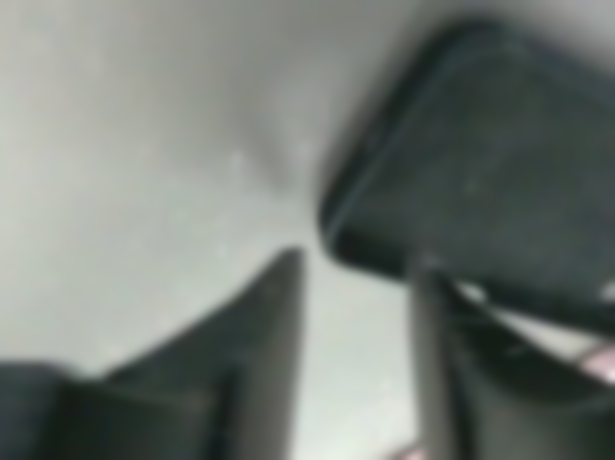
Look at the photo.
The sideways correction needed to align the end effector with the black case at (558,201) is 61 millimeters right.
